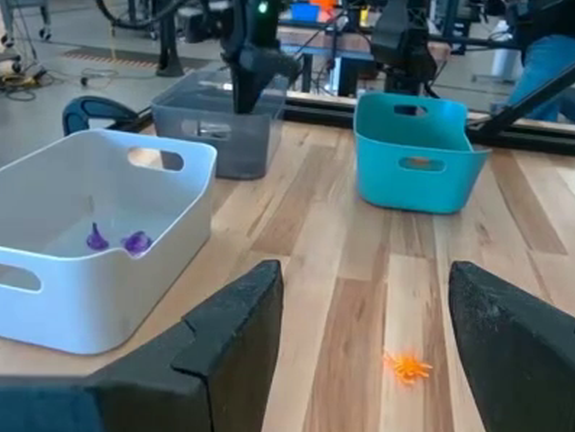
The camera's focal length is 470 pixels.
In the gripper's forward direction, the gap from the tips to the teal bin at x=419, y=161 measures 15.1 in.
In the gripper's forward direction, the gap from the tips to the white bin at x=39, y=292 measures 5.8 in.
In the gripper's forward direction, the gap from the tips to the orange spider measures 6.5 in.
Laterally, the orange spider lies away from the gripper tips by 1.8 in to the right.
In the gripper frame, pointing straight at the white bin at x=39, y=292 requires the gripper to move down.
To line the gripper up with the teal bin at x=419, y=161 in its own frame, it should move 3.3 in to the right and 2.8 in down.
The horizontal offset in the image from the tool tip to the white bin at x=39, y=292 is 7.2 in to the left.
